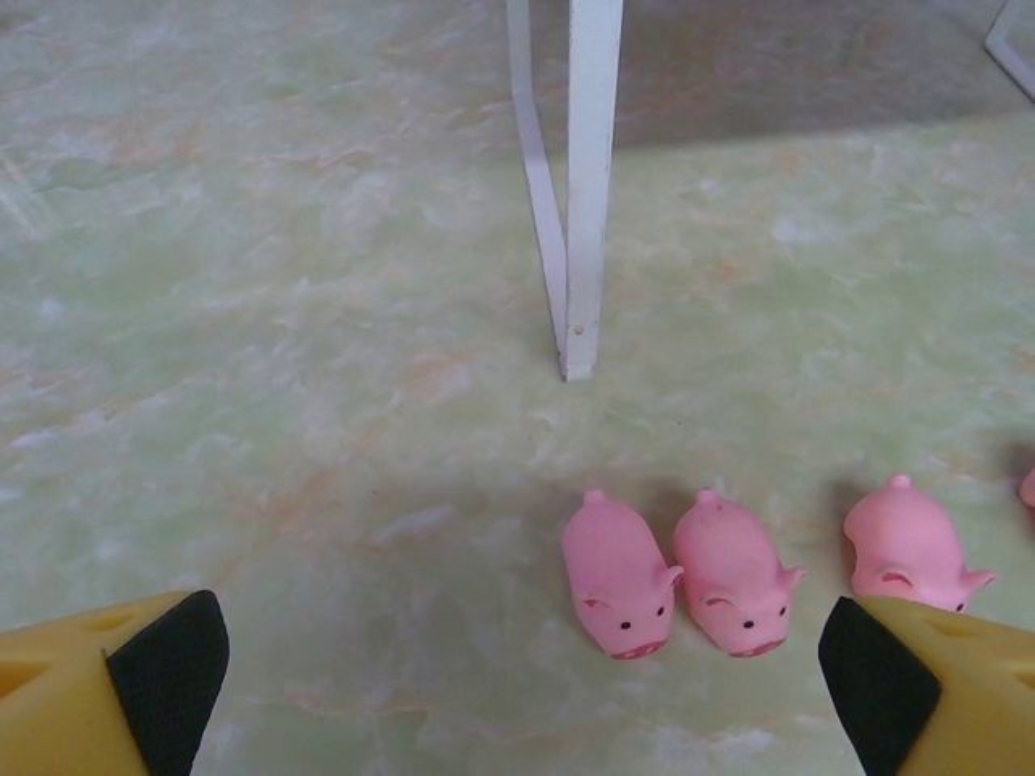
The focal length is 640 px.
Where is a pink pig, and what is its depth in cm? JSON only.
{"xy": [620, 574], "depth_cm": 18.8}
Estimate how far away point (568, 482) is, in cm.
23.3
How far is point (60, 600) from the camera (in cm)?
21.4
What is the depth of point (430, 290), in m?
0.286
